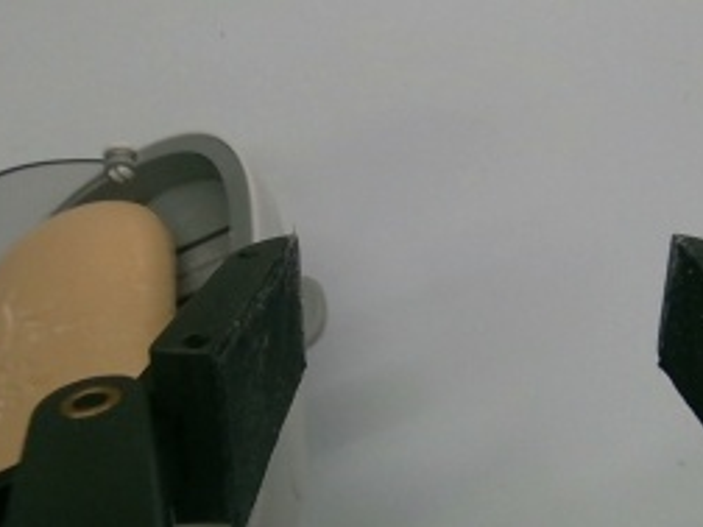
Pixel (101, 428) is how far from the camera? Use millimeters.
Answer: 65
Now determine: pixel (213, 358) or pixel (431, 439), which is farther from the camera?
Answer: pixel (431, 439)
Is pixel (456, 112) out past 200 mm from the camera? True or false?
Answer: true
